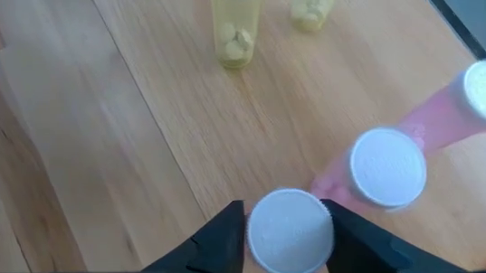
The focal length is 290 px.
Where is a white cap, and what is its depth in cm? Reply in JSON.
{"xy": [290, 230], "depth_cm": 8.9}
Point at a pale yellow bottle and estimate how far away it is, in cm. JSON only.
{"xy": [231, 57], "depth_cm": 16.2}
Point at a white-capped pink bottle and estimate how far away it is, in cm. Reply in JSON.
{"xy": [372, 179], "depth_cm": 9.2}
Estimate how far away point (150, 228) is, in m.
0.278
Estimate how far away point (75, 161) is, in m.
0.286
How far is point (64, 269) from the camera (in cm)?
26.1
